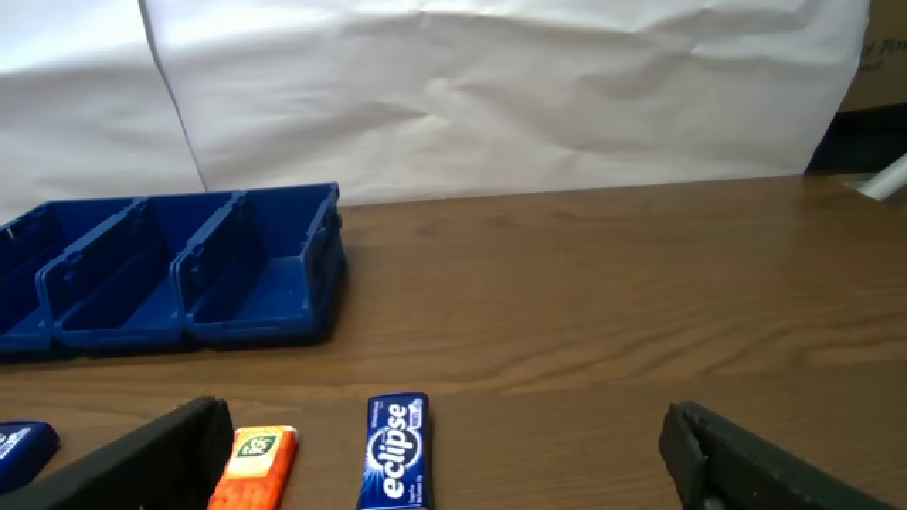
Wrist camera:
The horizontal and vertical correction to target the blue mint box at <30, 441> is 26.0 cm left and 15.8 cm down.
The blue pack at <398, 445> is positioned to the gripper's left.
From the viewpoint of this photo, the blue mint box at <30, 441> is 28.3 cm away.
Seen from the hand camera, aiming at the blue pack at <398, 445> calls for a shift down.
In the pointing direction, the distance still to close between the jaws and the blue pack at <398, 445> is 10.8 cm.
